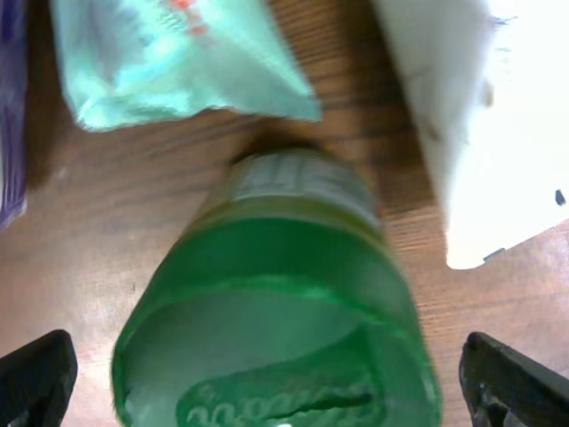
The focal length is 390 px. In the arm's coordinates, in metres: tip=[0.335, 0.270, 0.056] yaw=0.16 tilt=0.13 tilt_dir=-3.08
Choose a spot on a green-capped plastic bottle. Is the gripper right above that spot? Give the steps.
Green-capped plastic bottle: pixel (270, 342)
Going straight down, the gripper lands at: (262, 353)
Offset right in the picture ≈ 0.004 m
Offset up in the picture ≈ 0.017 m
Picture right, in the arm's axes = (cos(yaw), sin(yaw)) = (cos(0.16), sin(0.16)) = (0.987, 0.159)
Picture up, in the arm's axes = (-sin(yaw), cos(yaw)) = (-0.159, 0.987)
Move = offset right * picture right + offset up * picture up = 0.004 * (0.987, 0.159) + 0.017 * (-0.159, 0.987) = (0.001, 0.017) m
Target = tip + move = (0.335, 0.270) + (0.001, 0.017) = (0.336, 0.287) m
Distance to move = sqrt(0.001^2 + 0.017^2) = 0.017 m
Lined up (within 0.02 m)? 0.017 < 0.02, so yes
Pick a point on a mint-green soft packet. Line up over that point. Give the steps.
Mint-green soft packet: pixel (165, 58)
Going straight down, the gripper lands at: (262, 353)
Offset right in the picture ≈ -0.027 m
Offset up in the picture ≈ 0.066 m
Picture right, in the arm's axes = (cos(yaw), sin(yaw)) = (cos(0.16), sin(0.16)) = (0.987, 0.159)
Picture up, in the arm's axes = (-sin(yaw), cos(yaw)) = (-0.159, 0.987)
Move = offset right * picture right + offset up * picture up = -0.027 * (0.987, 0.159) + 0.066 * (-0.159, 0.987) = (-0.037, 0.061) m
Target = tip + move = (0.335, 0.270) + (-0.037, 0.061) = (0.298, 0.331) m
Distance to move = sqrt((-0.037)^2 + 0.061^2) = 0.071 m
Lined up before the move (within 0.02 m)? 0.071 >= 0.02, so no
